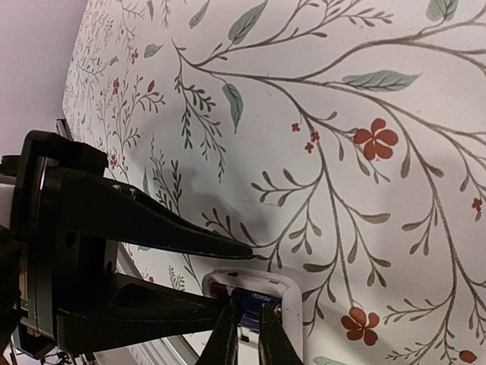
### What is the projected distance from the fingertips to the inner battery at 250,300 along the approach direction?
1.1cm.

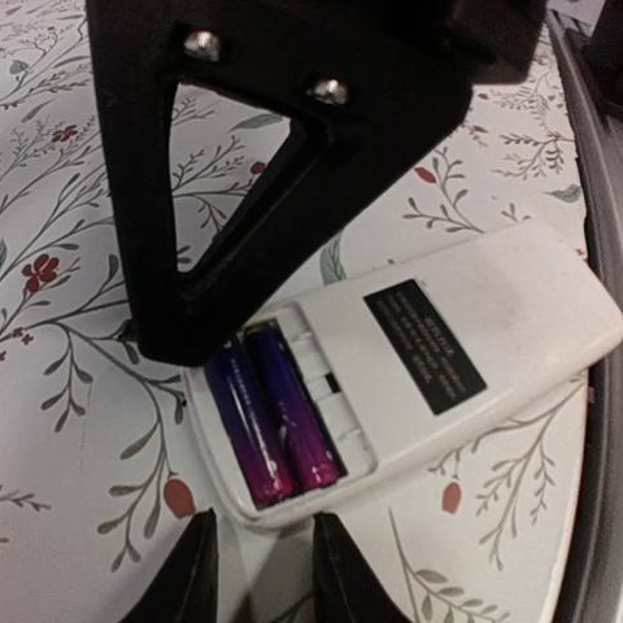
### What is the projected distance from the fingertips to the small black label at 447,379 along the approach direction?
2.4cm.

